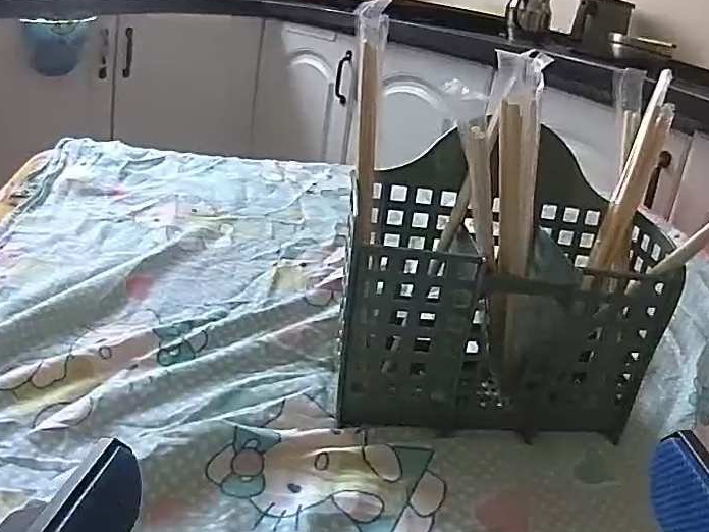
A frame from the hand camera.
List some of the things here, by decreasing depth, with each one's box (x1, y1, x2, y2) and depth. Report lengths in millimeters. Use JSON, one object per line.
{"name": "blue hanging basket", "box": [20, 18, 98, 77], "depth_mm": 1210}
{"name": "dark green plastic basket", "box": [338, 128, 685, 441], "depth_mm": 316}
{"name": "wrapped disposable chopsticks", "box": [491, 56, 544, 376], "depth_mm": 247}

